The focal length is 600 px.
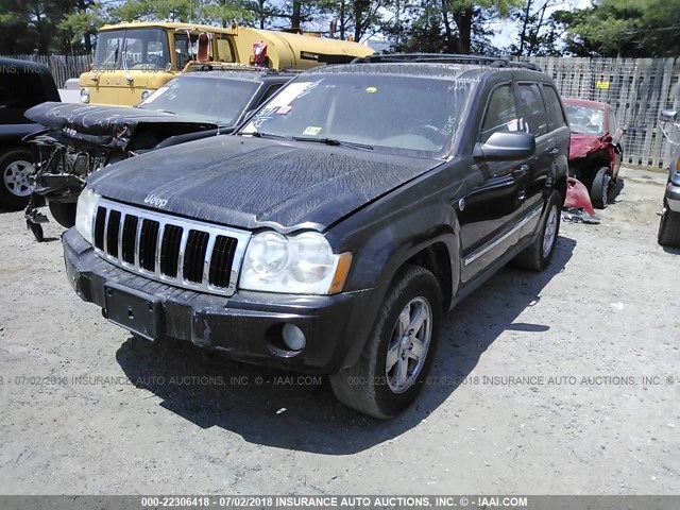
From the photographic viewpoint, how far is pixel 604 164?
351 inches

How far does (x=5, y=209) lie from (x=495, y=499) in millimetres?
6957

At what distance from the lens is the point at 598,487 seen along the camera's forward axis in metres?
2.82

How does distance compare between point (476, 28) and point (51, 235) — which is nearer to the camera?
point (51, 235)

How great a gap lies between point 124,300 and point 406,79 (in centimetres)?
241

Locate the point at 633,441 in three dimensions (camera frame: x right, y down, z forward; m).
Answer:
(1.57, 1.00, 3.19)

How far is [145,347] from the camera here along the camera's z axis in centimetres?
391

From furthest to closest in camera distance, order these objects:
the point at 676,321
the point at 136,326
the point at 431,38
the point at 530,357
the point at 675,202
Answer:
the point at 431,38
the point at 675,202
the point at 676,321
the point at 530,357
the point at 136,326

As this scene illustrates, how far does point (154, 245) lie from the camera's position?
298cm

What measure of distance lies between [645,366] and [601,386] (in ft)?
1.65

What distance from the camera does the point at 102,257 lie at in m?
3.28

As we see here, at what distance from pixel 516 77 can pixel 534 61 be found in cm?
1104

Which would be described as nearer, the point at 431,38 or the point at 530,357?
the point at 530,357

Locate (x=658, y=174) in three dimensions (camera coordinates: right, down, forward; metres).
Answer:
(6.57, -1.66, 12.30)

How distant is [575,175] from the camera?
29.2 feet

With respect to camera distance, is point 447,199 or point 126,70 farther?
point 126,70

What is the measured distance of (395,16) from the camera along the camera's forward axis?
2308cm

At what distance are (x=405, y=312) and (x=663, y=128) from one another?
37.9 feet

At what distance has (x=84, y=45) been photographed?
32.3 m

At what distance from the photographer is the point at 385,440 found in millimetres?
3096

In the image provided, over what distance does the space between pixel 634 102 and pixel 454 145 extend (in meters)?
11.3

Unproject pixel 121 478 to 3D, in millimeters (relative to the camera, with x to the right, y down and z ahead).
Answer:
(-1005, 1030, 2742)

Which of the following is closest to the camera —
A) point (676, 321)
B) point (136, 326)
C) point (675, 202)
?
point (136, 326)
